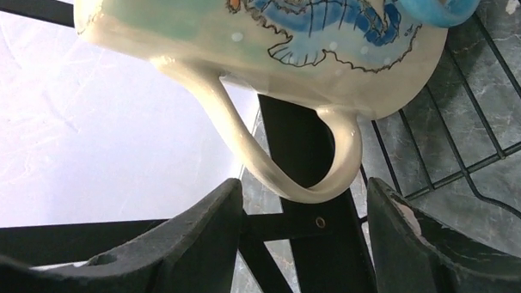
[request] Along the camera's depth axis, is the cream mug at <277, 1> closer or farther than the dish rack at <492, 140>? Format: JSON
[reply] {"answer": "closer"}
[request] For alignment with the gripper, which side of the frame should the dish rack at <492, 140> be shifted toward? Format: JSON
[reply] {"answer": "left"}
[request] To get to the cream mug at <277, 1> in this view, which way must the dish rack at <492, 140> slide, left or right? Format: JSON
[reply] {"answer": "left"}
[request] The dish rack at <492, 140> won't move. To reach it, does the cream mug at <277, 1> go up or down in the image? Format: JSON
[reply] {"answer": "down"}
